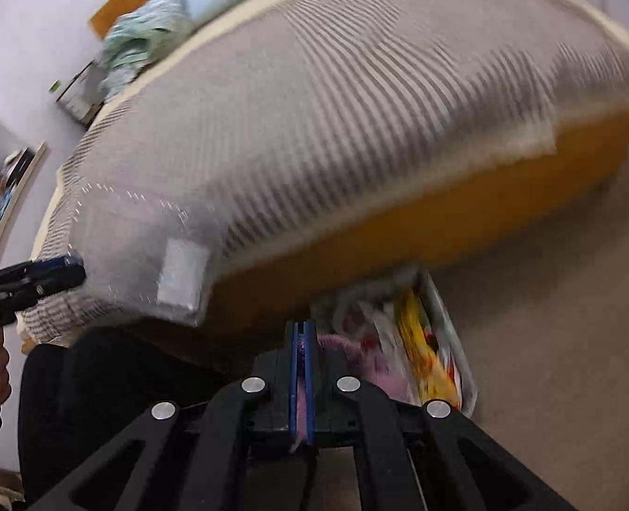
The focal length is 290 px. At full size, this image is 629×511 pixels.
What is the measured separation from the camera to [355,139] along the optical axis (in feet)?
0.83

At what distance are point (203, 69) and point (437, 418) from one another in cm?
69.3

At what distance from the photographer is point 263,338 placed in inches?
26.60

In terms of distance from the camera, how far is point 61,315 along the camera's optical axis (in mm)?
378

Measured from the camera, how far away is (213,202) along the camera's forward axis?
0.936 feet

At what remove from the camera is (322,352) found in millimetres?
104

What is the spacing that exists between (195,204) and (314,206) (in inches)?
5.02

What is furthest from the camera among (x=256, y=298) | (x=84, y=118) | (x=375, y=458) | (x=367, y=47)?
(x=84, y=118)

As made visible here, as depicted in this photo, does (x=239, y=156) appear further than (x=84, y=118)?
No

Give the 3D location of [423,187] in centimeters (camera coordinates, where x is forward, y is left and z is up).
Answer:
(30.4, -12.4, 7.6)

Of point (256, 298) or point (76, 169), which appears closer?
point (256, 298)

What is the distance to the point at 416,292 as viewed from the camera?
503mm

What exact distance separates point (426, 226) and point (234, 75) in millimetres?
394

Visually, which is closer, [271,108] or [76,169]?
[271,108]

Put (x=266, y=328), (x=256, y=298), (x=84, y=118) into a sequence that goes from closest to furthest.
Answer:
(x=256, y=298)
(x=266, y=328)
(x=84, y=118)

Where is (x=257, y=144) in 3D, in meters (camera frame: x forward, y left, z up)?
(0.277, 0.057, 0.114)

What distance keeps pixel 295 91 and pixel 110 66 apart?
4.427 feet

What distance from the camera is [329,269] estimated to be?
0.43 metres

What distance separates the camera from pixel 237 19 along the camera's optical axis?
743 millimetres

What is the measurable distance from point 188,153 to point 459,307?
1.883 feet

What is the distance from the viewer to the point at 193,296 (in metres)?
0.23

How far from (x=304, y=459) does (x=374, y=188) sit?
1.877 ft

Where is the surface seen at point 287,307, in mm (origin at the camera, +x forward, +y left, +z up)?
(537, 50, -99)
